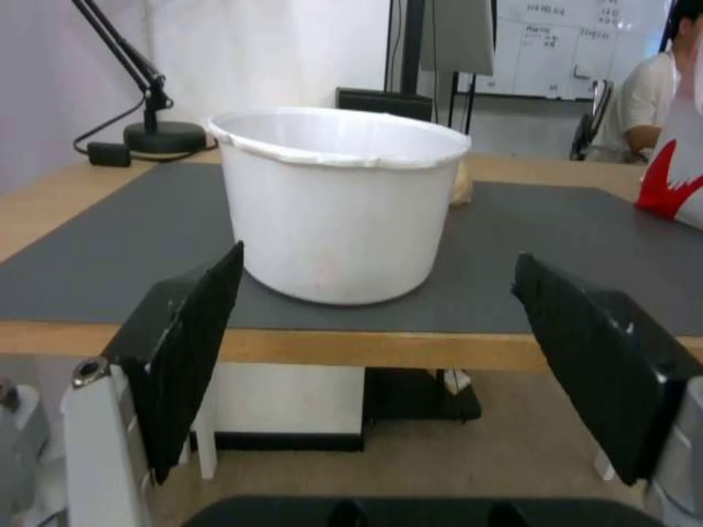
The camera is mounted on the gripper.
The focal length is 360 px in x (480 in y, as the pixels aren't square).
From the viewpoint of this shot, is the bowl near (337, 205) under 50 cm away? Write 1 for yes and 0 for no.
1
